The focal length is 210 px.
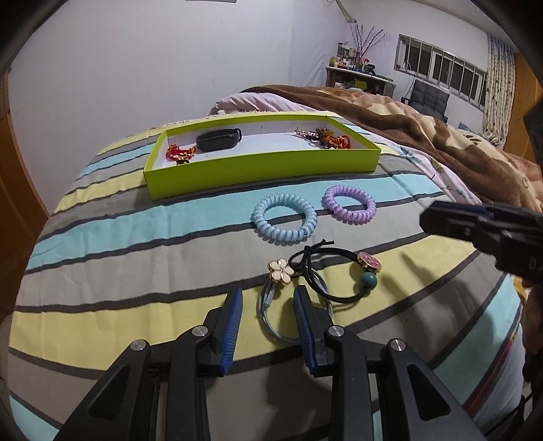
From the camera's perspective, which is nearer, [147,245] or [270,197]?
[147,245]

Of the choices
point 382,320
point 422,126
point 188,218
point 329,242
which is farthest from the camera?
point 422,126

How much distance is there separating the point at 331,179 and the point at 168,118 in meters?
1.272

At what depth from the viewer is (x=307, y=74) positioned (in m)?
1.635

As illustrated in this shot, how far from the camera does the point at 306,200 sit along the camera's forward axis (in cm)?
19.5

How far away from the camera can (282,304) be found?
0.410 feet

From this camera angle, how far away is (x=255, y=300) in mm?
127

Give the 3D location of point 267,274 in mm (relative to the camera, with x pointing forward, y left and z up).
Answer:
(140, 1, -26)

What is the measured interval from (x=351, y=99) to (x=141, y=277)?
3.518 feet

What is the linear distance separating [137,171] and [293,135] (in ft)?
0.821

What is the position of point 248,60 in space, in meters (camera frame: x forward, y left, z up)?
(1.142, 0.153, 1.323)

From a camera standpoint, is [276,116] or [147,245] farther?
[276,116]

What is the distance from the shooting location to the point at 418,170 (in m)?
0.271

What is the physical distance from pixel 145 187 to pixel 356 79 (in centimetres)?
266.1

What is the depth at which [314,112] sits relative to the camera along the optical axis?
1.429 feet

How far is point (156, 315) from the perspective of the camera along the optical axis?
11.4 cm

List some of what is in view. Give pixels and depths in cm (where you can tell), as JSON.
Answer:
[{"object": "blue coil hair tie", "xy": [284, 219]}, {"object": "lime green box", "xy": [261, 168], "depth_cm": 20.2}, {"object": "white flower", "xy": [280, 270], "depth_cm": 12.5}, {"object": "black band", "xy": [219, 139]}]

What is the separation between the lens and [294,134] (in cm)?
32.1
